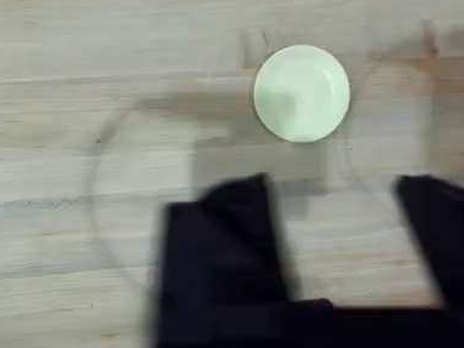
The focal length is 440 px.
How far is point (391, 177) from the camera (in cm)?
54.3
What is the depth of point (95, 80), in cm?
51.7
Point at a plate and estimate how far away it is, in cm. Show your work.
Location: (301, 93)
Opposite edges: (252, 93), (350, 93)
Size in pixels = 350 - 252 = 98 px
True size ≈ 11.8 cm
Depth = focal length · true size / size in pixels = 440 · 11.8 / 98 = 53.0 cm
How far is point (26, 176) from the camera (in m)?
0.518
